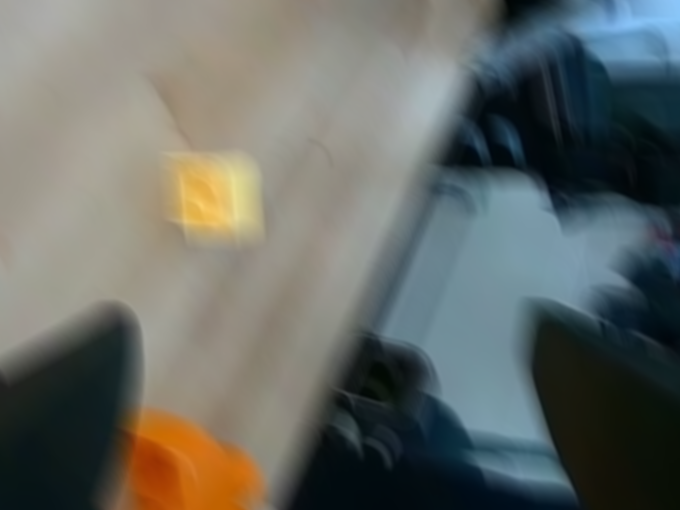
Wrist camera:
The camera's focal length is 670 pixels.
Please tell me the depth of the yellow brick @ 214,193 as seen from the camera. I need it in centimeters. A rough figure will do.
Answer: 28 centimeters
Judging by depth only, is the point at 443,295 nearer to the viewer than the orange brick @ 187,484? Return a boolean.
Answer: false
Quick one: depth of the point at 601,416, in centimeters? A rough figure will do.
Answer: 9 centimeters
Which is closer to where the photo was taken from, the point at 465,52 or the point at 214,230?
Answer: the point at 214,230
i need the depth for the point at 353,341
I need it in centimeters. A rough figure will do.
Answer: 44 centimeters
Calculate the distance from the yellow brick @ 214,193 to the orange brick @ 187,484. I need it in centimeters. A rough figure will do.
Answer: 12 centimeters
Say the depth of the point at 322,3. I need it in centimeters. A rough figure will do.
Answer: 38 centimeters
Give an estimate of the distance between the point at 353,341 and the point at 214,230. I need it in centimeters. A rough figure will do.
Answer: 18 centimeters
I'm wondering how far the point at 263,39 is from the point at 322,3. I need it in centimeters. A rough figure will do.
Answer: 6 centimeters
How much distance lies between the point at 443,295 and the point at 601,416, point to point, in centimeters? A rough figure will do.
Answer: 271 centimeters
